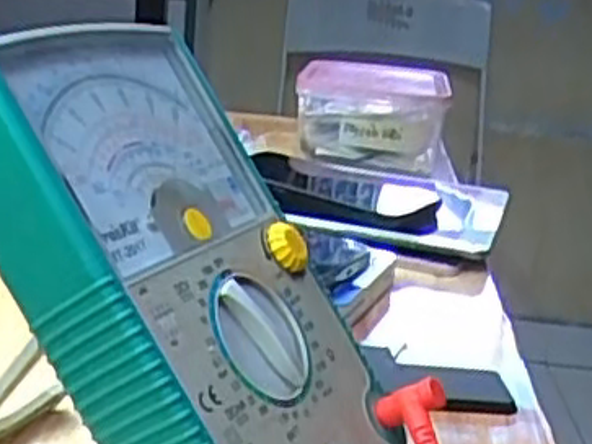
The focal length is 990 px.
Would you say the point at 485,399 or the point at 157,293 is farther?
the point at 485,399

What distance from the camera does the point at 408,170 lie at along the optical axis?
2.901 feet

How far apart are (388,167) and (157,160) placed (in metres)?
0.565

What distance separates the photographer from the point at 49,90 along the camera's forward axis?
28.0 cm

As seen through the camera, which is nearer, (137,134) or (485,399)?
(137,134)

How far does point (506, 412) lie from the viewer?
42.1cm

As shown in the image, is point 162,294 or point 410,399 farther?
point 410,399

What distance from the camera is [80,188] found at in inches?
10.68

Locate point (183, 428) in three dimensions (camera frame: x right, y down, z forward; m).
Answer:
(-0.029, 0.053, 0.254)

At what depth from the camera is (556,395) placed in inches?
91.75

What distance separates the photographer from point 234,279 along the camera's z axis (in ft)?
0.978

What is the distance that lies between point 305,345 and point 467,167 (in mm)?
2161

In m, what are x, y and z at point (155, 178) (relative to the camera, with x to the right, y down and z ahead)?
(-0.043, -0.013, 0.301)

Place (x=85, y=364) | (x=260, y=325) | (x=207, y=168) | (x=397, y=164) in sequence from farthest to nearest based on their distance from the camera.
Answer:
(x=397, y=164)
(x=207, y=168)
(x=260, y=325)
(x=85, y=364)

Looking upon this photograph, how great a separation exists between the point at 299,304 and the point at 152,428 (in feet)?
0.269

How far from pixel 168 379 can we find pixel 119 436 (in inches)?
0.88

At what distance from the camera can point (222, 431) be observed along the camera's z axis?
0.263 m

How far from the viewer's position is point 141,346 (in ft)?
0.833

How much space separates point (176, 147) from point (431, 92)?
1.864 ft

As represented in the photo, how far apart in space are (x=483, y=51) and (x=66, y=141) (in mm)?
2136

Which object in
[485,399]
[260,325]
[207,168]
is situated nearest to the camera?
[260,325]

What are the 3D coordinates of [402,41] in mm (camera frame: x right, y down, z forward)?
(233, -397, 2224)

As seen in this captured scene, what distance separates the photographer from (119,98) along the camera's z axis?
30.8cm
